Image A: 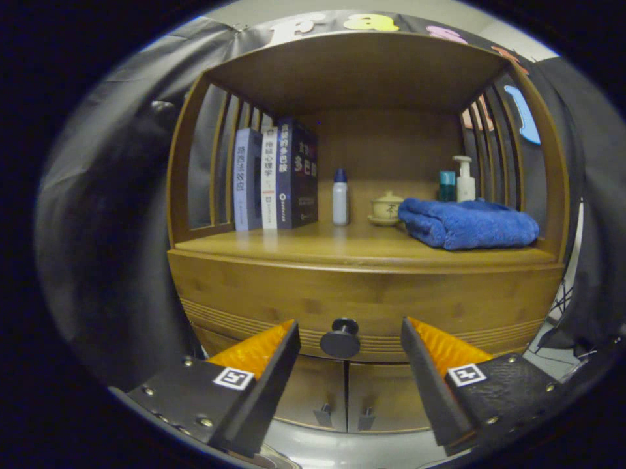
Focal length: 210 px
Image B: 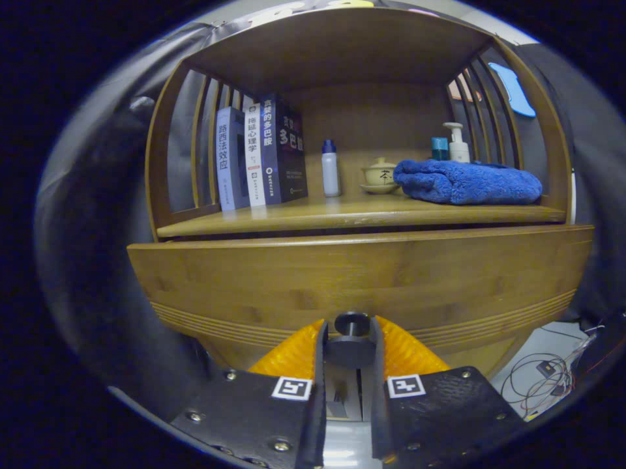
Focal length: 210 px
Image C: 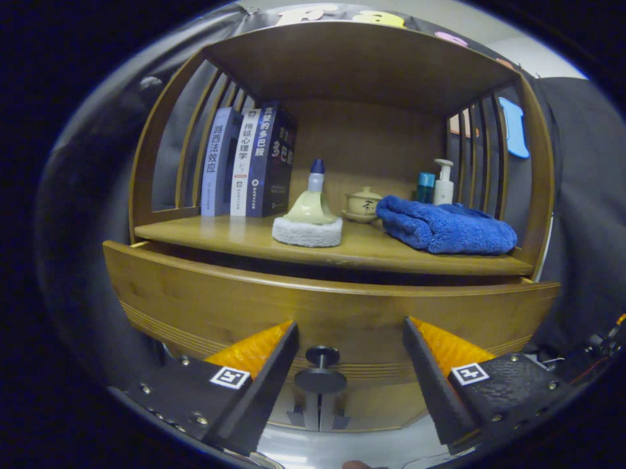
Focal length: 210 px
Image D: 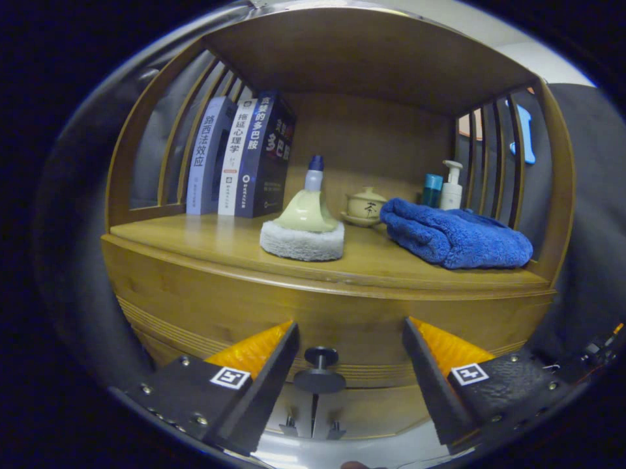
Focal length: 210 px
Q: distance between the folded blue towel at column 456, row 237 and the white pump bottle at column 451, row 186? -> They're about 27.4 centimetres apart.
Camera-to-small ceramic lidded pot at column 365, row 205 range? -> Around 35.8 centimetres.
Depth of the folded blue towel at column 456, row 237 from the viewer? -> 15.7 centimetres from the camera.
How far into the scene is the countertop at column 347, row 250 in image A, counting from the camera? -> Roughly 23.2 centimetres from the viewpoint.
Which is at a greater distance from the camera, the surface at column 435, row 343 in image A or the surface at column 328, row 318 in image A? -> My answer is the surface at column 328, row 318 in image A.
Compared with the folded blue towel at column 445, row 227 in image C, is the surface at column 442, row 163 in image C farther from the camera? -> yes
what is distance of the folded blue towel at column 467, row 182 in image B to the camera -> I'd say 16.4 centimetres.
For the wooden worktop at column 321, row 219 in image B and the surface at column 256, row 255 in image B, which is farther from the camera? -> The farther one is the wooden worktop at column 321, row 219 in image B.
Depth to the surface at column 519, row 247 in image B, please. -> I'd estimate 10.5 centimetres.
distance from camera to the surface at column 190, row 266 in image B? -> 17.9 centimetres.
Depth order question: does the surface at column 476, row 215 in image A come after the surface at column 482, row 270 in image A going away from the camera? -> yes
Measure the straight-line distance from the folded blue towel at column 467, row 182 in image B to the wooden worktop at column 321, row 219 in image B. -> 15.1 centimetres
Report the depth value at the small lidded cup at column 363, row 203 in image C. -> Roughly 39.6 centimetres.
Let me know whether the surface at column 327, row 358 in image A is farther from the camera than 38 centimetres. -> no
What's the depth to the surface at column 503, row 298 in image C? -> It's 12.5 centimetres away.
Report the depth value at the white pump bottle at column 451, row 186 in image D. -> About 35.5 centimetres.
